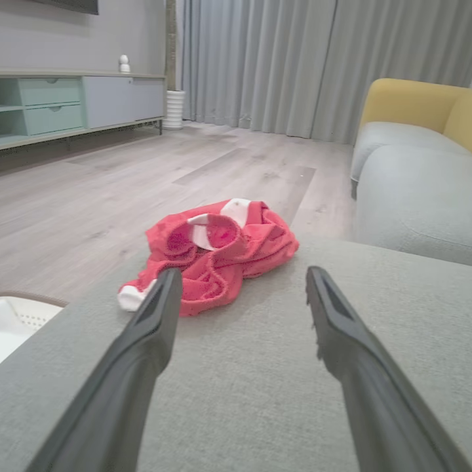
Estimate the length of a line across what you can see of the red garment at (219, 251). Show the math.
Actual size ≈ 18.2 cm
Edges: (126, 283), (288, 229)
Apparent size = √((288 − 126)² + (283 − 229)²) = 171 px
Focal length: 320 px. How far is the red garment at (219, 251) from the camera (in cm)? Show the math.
Distance = focal length × actual size / apparent size = 320 × 18.2 / 171 = 34.1 cm
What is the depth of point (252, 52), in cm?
345.9
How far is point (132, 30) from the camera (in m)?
2.737
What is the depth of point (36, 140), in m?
1.737
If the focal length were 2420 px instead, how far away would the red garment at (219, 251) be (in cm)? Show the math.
Distance = focal length × actual size / apparent size = 2420 × 18.2 / 171 = 257.6 cm
